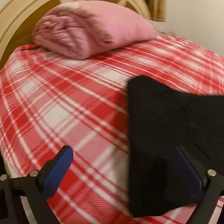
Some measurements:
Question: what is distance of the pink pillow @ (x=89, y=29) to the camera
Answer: approx. 0.313 m

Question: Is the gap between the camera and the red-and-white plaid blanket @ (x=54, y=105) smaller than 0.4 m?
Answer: yes

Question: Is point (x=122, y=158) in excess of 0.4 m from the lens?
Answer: no

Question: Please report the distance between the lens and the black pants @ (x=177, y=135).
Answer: approx. 0.149 m

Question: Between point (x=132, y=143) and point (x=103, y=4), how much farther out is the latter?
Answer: approx. 0.197 m

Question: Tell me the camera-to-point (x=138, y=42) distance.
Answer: approx. 0.542 m

